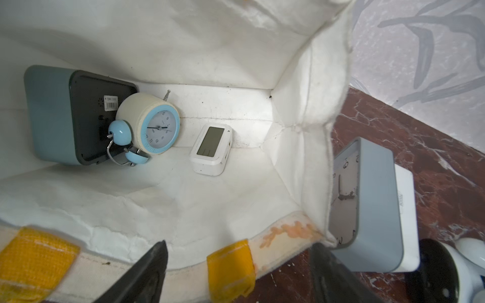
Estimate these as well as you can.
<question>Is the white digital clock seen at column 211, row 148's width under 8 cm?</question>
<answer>Yes.</answer>
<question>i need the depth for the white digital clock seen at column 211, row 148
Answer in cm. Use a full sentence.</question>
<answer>Looking through the camera, the white digital clock seen at column 211, row 148 is about 27.0 cm away.</answer>
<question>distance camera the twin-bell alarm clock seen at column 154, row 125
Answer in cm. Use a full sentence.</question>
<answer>From the look of it, the twin-bell alarm clock seen at column 154, row 125 is 25.3 cm from the camera.</answer>
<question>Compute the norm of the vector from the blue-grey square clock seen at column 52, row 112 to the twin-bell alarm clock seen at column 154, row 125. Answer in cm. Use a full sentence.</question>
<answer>The distance of the blue-grey square clock seen at column 52, row 112 from the twin-bell alarm clock seen at column 154, row 125 is about 10.4 cm.</answer>
